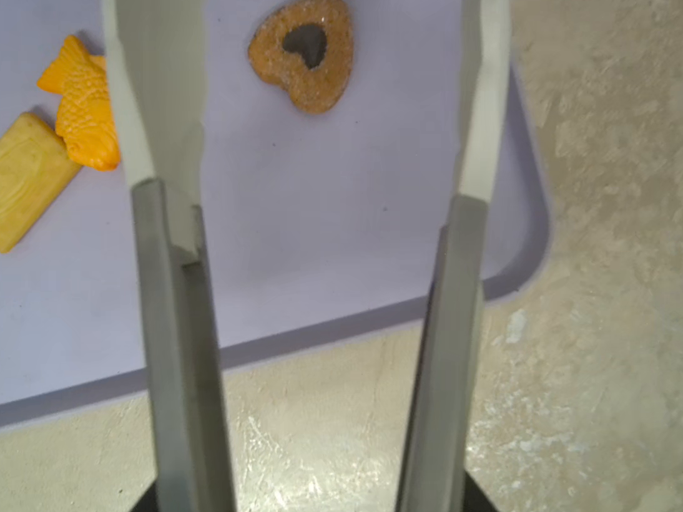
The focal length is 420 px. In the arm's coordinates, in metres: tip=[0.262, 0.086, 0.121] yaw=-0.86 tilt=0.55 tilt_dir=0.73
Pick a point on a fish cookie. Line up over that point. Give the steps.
Fish cookie: pixel (84, 105)
Where the gripper would land: (319, 373)
Offset right in the image ≈ -0.112 m
Offset up in the image ≈ 0.119 m
Image right, in the arm's axes = (cos(yaw), sin(yaw)) = (cos(-0.86), sin(-0.86)) = (0.652, -0.758)
Image up, in the arm's axes = (-sin(yaw), cos(yaw)) = (0.758, 0.652)
Move = offset right × image right + offset up × image up = -0.112 × (0.652, -0.758) + 0.119 × (0.758, 0.652) = (0.017, 0.162) m
New position = tip + move = (0.262, 0.086) + (0.017, 0.162) = (0.279, 0.248) m
Length of the move = √(0.017² + 0.162²) = 0.163 m
Lined up before moving (within 0.02 m)? 0.163 ≥ 0.02, so no
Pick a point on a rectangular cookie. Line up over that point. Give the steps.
Rectangular cookie: pixel (12, 181)
Where the gripper would land: (319, 373)
Offset right in the image ≈ -0.149 m
Offset up in the image ≈ 0.086 m
Image right, in the arm's axes = (cos(yaw), sin(yaw)) = (cos(-0.86), sin(-0.86)) = (0.652, -0.758)
Image up, in the arm's axes = (-sin(yaw), cos(yaw)) = (0.758, 0.652)
Move = offset right × image right + offset up × image up = -0.149 × (0.652, -0.758) + 0.086 × (0.758, 0.652) = (-0.032, 0.169) m
New position = tip + move = (0.262, 0.086) + (-0.032, 0.169) = (0.230, 0.255) m
Length of the move = √((-0.032)² + 0.169²) = 0.172 m
Lined up before moving (within 0.02 m)? 0.172 ≥ 0.02, so no
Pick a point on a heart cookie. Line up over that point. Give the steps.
Heart cookie: pixel (304, 52)
Where the gripper would land: (319, 373)
Offset right in the image ≈ -0.009 m
Offset up in the image ≈ 0.145 m
Image right, in the arm's axes = (cos(yaw), sin(yaw)) = (cos(-0.86), sin(-0.86)) = (0.652, -0.758)
Image up, in the arm's axes = (-sin(yaw), cos(yaw)) = (0.758, 0.652)
Move = offset right × image right + offset up × image up = -0.009 × (0.652, -0.758) + 0.145 × (0.758, 0.652) = (0.104, 0.101) m
New position = tip + move = (0.262, 0.086) + (0.104, 0.101) = (0.366, 0.187) m
Length of the move = √(0.104² + 0.101²) = 0.145 m
Lined up before moving (within 0.02 m)? 0.145 ≥ 0.02, so no
